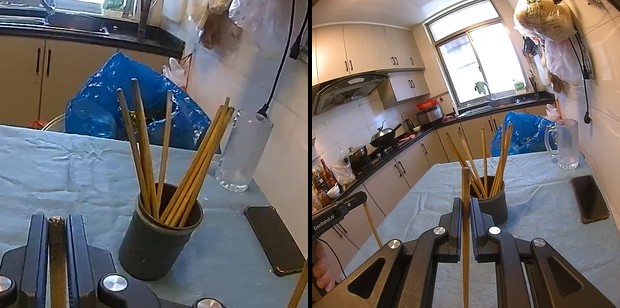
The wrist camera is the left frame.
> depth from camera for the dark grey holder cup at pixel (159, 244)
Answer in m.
around 0.332 m
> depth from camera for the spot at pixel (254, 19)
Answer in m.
around 0.741 m
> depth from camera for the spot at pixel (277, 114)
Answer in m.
around 0.792 m
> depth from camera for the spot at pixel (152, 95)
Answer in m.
around 0.941 m
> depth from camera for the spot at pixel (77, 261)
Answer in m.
around 0.085 m
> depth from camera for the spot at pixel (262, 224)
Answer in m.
around 0.530 m
